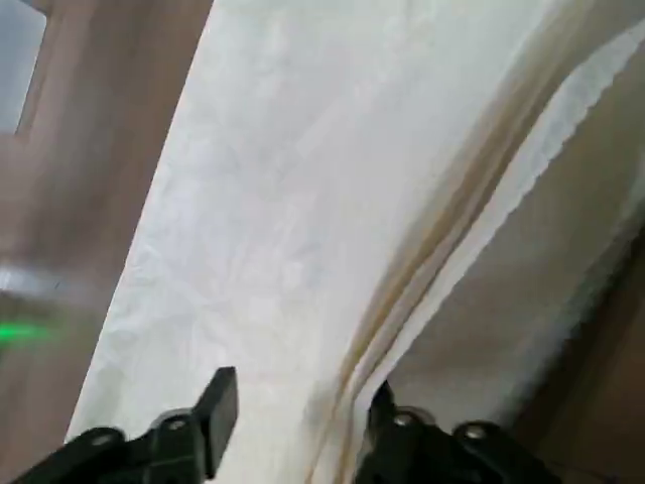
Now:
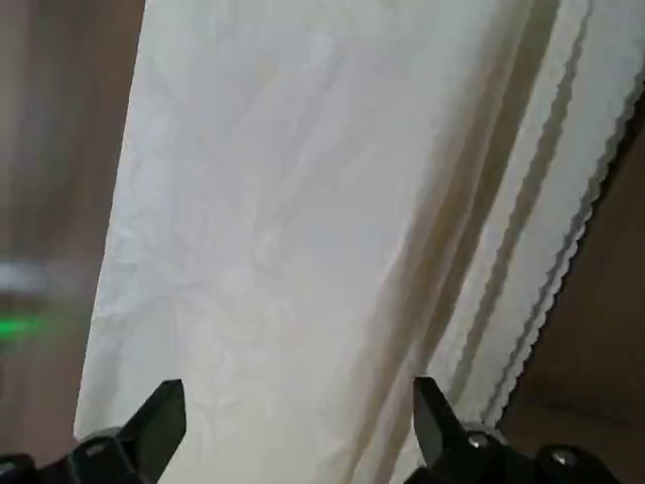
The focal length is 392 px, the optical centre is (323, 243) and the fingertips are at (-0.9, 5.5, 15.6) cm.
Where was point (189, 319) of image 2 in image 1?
[205, 339]
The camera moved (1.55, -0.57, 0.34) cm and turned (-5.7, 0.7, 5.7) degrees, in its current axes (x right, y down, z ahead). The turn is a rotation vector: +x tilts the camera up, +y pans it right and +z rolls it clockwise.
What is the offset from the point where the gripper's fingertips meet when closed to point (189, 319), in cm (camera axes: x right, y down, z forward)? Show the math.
In image 1: (205, 339)
Lens distortion: small
Corrected for the turn = (205, 339) rotated by (5.7, -0.7, -5.7) degrees = (210, 310)
Disparity in x = 210 - 189 = 21 px
Pixels from centre = 210 - 323 = -113 px
Depth = (focal length * move right - pixels from centre * move ahead) / disparity = (392 * 1.55 - (-113) * 0.34) / 21 = (607.6 - (-38.42)) / 21 = 646.02 / 21 = 30.8 cm
Right of the camera = (x - centre x) * depth / focal length = (189 - 323) * 30.8 / 392 = -10.5 cm
Down from the camera = (y - centre y) * depth / focal length = (319 - 243) * 30.8 / 392 = 6.0 cm
From the fingertips = (right, down, depth) - fingertips = (-10.5, 6.0, 30.8) - (-0.9, 5.5, 15.6) = (-9.6, 0.5, 15.2) cm
Would the fingertips close on that exact spot? no
